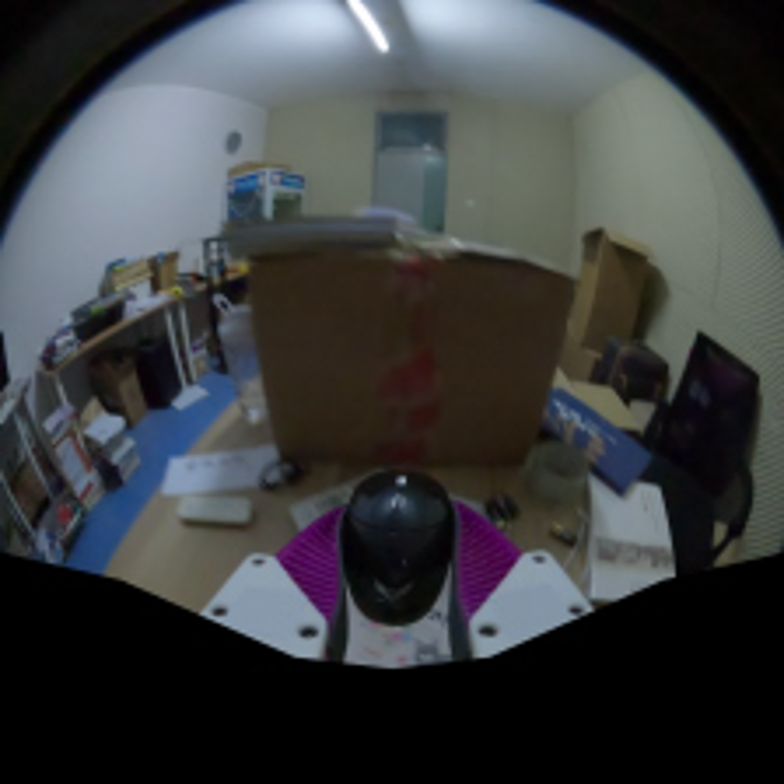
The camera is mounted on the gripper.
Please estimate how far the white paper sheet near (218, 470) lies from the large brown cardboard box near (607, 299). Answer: About 212.8cm.
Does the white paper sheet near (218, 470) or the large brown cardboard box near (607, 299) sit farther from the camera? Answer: The large brown cardboard box.
